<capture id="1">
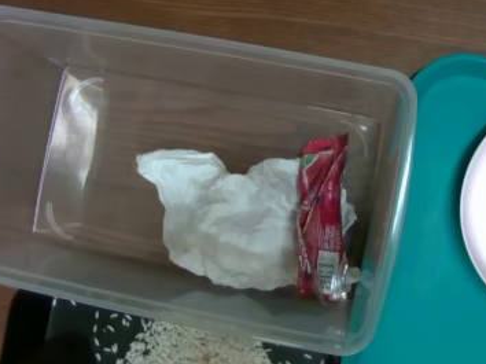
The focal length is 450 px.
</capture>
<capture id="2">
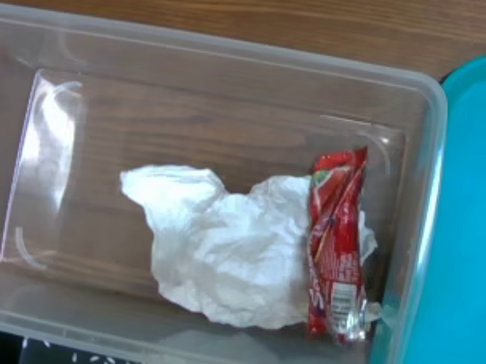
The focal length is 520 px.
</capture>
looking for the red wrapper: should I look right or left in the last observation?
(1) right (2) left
(1) right
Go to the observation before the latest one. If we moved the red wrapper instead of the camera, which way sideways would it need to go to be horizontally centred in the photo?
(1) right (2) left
(2) left
